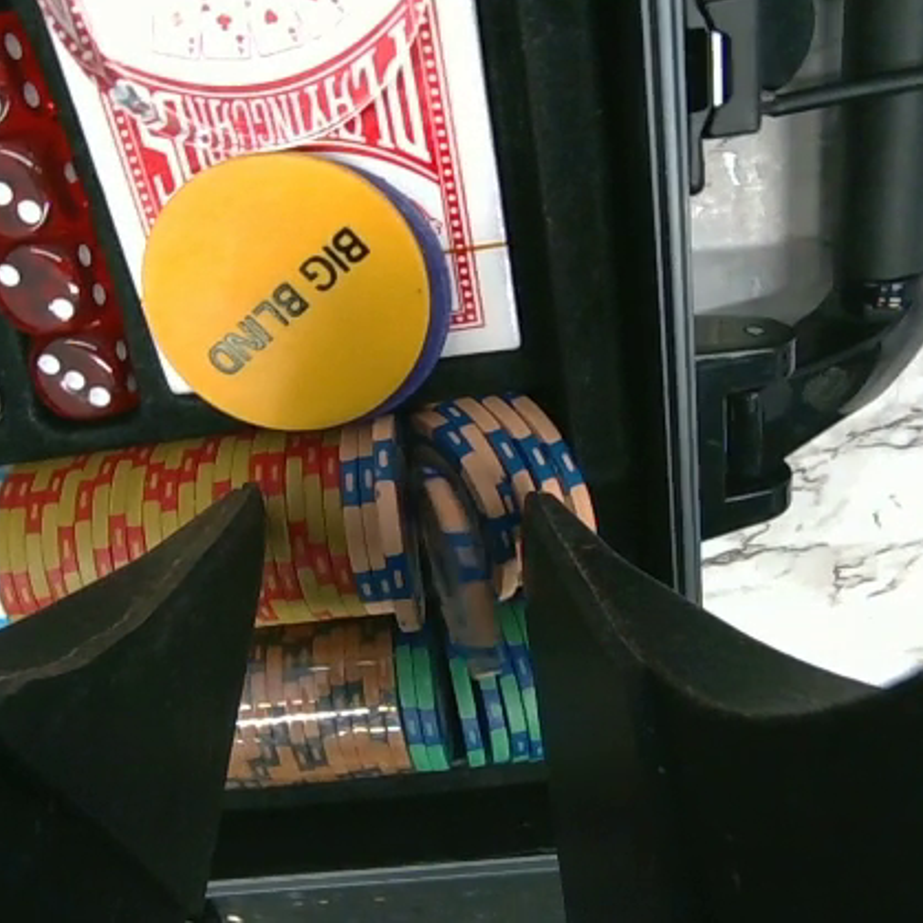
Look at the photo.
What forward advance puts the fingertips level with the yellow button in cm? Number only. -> 2.2
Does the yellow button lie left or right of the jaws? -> left
